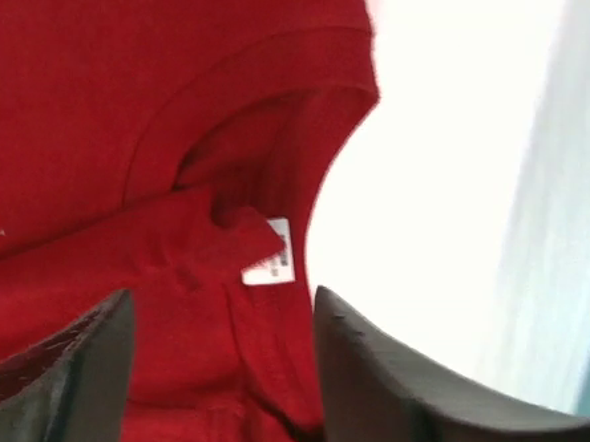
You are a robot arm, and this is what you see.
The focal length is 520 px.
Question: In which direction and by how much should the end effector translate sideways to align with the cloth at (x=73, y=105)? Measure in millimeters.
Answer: 60 millimeters left or so.

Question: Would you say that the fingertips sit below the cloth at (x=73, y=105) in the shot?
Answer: Yes.

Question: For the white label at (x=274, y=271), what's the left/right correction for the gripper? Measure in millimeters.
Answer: I'd say 19 millimeters right.

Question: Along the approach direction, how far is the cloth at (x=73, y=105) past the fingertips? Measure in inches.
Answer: 3.4 inches forward.

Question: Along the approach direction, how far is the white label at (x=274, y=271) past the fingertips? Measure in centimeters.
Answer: That'd be 4.3 centimeters.

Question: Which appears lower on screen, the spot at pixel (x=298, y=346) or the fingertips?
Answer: In the 2D image, the spot at pixel (x=298, y=346) appears lower than the fingertips.

